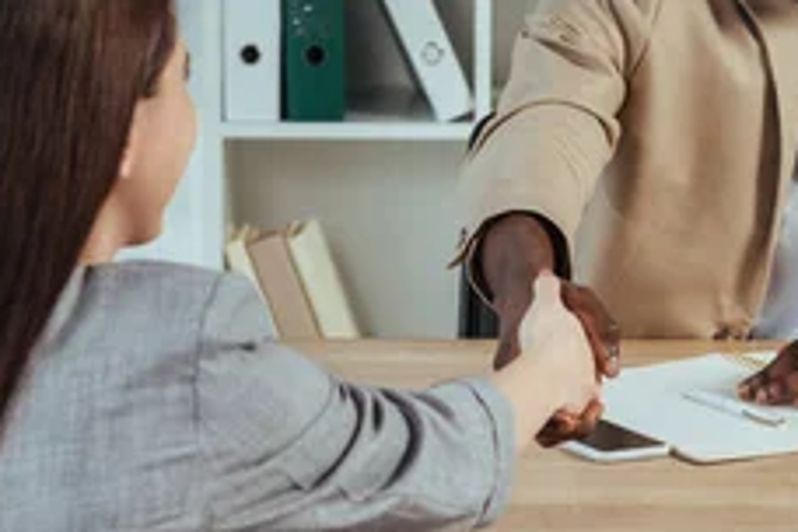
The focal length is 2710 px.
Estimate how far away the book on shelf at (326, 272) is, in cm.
363.5
